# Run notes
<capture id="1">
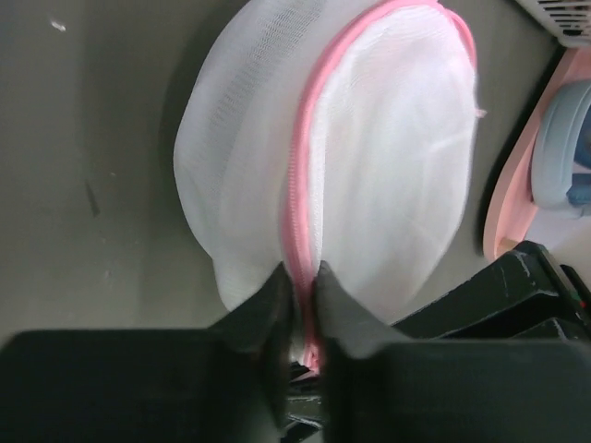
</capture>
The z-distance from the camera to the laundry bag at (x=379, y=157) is 17.0 cm.
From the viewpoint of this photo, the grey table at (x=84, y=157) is 13.7 cm away.
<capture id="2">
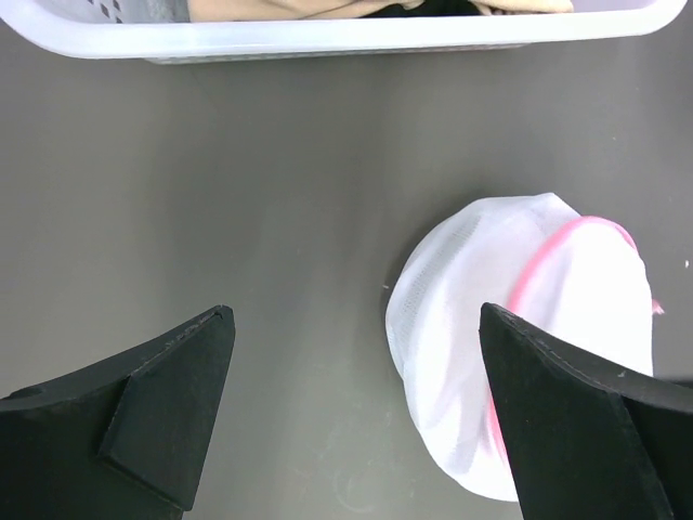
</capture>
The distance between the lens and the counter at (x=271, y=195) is 28.9 cm.
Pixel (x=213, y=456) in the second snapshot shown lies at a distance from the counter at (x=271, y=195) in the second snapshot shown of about 18.2 cm.
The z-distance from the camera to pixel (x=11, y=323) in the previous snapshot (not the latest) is 13.5 cm.
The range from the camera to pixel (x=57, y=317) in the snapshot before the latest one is 14.6 cm.
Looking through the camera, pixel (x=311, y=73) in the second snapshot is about 29.2 cm away.
